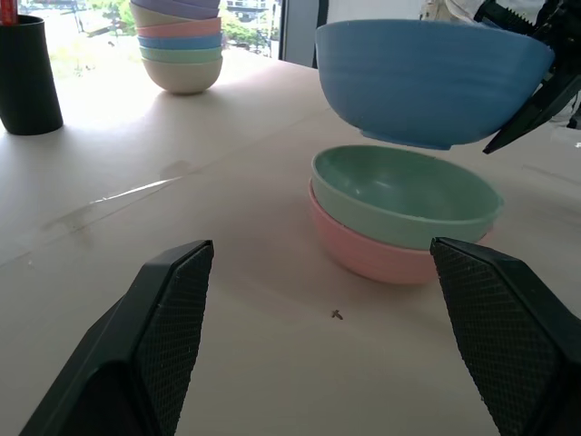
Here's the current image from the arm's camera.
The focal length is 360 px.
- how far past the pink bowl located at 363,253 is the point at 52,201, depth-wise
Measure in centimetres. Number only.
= 9.7
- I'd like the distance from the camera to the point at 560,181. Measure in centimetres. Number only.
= 43.3
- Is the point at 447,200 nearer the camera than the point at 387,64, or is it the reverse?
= point at 387,64
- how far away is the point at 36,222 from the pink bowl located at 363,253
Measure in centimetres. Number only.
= 26.9
